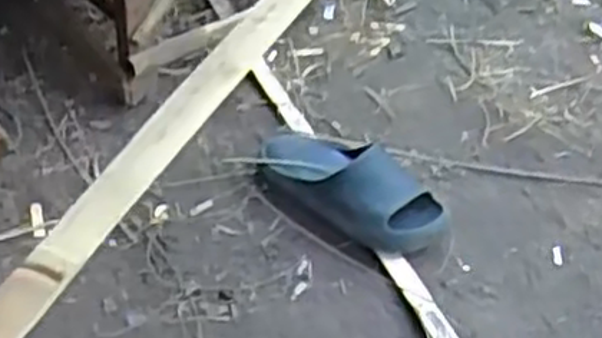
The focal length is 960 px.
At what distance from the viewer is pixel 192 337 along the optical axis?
122.0 cm

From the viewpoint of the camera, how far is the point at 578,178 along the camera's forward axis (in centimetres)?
139.4

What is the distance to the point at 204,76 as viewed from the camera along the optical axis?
70.7 cm

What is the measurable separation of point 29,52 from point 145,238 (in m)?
0.47

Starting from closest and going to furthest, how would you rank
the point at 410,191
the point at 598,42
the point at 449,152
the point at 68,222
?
1. the point at 68,222
2. the point at 410,191
3. the point at 449,152
4. the point at 598,42

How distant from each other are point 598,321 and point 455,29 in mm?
607

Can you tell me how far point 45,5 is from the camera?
1.67m

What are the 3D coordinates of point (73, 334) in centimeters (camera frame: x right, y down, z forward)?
(-28.7, 20.9, 123.0)

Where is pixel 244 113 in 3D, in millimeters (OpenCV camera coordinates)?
(-88, -86, 1519)

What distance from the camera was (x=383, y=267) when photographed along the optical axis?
1279 mm

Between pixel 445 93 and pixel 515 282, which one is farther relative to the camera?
pixel 445 93

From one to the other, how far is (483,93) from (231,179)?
0.43 meters

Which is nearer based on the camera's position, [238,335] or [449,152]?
[238,335]

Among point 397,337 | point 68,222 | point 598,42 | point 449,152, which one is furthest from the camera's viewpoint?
point 598,42

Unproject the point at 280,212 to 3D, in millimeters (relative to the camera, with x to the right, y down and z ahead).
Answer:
(-29, 62, 1368)

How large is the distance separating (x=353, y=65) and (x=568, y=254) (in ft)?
1.62

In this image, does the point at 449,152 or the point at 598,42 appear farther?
the point at 598,42

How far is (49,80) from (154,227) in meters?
0.41

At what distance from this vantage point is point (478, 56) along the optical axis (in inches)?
62.08

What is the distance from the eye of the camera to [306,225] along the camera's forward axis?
134.0 centimetres

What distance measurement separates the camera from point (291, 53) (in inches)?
64.45

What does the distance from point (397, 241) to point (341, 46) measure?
46.4 centimetres

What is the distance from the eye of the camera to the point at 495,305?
125.3 centimetres
